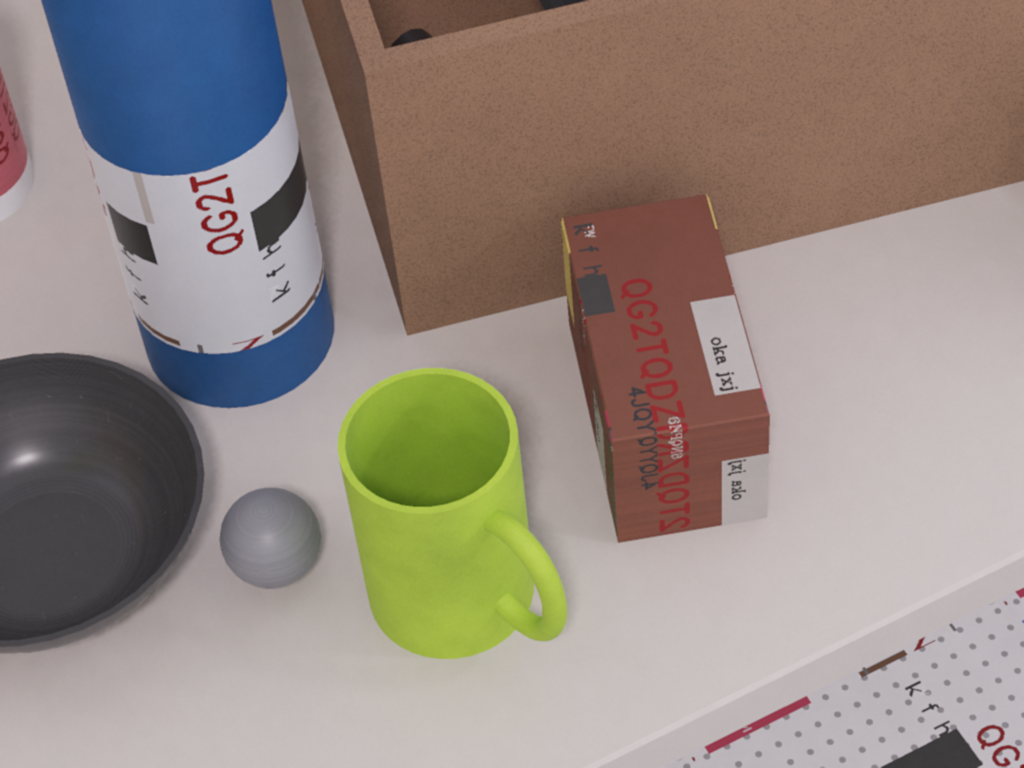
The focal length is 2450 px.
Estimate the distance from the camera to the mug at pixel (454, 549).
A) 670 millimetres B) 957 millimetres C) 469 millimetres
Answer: B)
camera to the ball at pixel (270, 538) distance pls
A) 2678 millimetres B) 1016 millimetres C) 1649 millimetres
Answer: B)
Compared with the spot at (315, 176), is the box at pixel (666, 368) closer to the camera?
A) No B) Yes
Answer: B)
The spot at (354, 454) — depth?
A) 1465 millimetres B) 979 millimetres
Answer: B)
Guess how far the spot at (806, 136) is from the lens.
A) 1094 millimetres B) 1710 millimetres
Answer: A)
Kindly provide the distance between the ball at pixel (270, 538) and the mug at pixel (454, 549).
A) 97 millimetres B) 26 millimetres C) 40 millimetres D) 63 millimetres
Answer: A)
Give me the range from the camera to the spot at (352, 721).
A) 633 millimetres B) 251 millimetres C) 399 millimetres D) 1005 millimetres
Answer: D)
